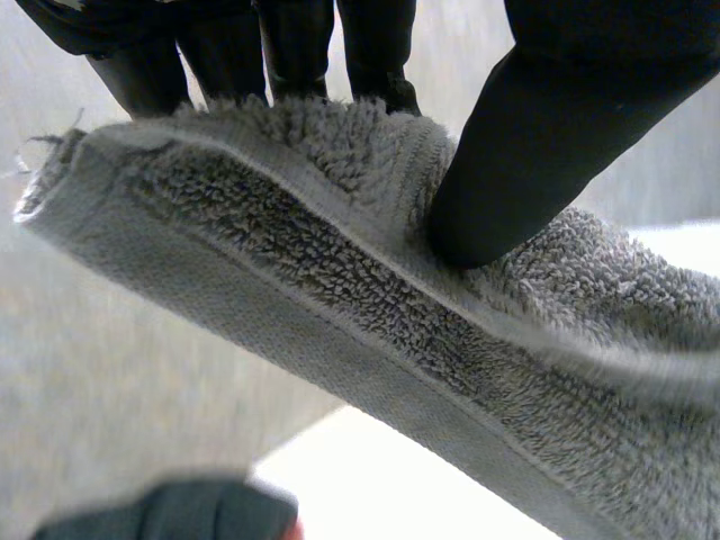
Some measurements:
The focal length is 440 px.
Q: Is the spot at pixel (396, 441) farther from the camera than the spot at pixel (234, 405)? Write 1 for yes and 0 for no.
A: 0
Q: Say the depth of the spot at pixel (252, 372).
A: 72.0 cm
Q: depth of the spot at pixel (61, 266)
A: 59.7 cm
